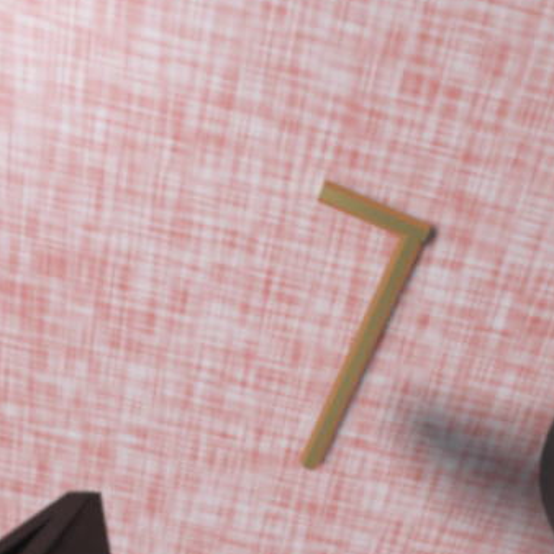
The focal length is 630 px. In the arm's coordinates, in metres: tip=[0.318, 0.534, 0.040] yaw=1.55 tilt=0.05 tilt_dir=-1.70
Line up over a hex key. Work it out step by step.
Hex key: at (376, 310)
Where the gripper would land: (357, 342)
Offset right in the picture ≈ 0.005 m
Offset up in the picture ≈ 0.010 m
Picture right, in the arm's axes = (cos(yaw), sin(yaw)) = (cos(1.55), sin(1.55)) = (0.021, 1.000)
Picture up, in the arm's axes = (-sin(yaw), cos(yaw)) = (-1.000, 0.021)
Move = offset right · picture right + offset up · picture up = 0.005 · (0.021, 1.000) + 0.010 · (-1.000, 0.021) = (-0.010, 0.005) m
New position = tip + move = (0.318, 0.534) + (-0.010, 0.005) = (0.308, 0.539) m
Length of the move = √((-0.010)² + 0.005²) = 0.011 m
Lined up to begin with (within 0.02 m)? 0.011 < 0.02, so yes
